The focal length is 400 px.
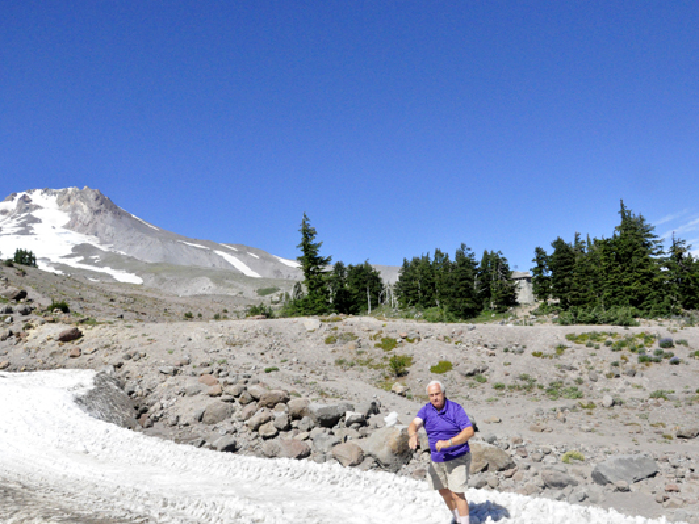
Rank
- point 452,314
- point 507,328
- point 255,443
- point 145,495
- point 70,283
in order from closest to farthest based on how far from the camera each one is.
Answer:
point 145,495, point 255,443, point 507,328, point 452,314, point 70,283

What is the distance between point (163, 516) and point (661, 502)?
9780 mm

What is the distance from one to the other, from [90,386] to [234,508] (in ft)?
42.6

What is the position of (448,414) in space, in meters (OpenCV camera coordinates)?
(1.46, 2.24, 5.89)

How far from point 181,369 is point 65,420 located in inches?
242

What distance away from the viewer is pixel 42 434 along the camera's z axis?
12.2 meters

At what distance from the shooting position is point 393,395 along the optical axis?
19.7 m

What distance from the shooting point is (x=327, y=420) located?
1290 cm

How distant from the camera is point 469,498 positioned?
292 inches

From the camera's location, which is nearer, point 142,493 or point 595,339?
point 142,493

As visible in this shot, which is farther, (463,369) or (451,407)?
(463,369)

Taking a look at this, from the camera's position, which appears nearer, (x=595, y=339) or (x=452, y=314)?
(x=595, y=339)

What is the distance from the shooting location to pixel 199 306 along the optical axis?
223 feet

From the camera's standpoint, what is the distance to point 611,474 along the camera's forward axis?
9.24 meters

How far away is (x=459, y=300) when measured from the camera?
52.8 meters

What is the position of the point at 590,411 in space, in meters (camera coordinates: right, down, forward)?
(10.18, 6.33, 16.77)

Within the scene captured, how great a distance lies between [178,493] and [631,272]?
51.5 meters

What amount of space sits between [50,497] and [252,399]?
7817 mm

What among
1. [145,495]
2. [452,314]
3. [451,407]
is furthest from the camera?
[452,314]

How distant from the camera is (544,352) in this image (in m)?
22.8

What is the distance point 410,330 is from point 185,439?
54.4ft

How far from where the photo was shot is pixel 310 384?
19.1m

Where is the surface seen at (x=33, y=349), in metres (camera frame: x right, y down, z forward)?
(-18.04, 5.05, 23.49)
